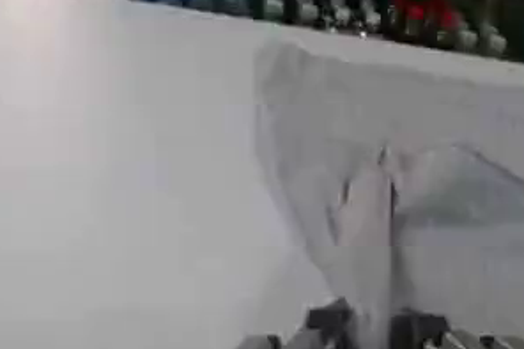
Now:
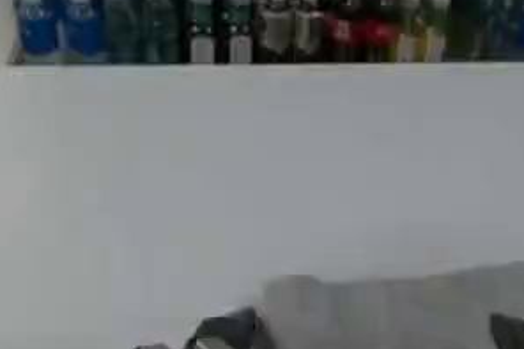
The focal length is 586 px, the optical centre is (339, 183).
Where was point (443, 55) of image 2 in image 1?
hidden
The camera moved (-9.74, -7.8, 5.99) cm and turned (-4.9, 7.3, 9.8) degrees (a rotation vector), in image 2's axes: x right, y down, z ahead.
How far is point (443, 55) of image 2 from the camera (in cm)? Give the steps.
Same point in image 1: hidden, so can't triangulate
Depth by eye ≈ 133.5 cm
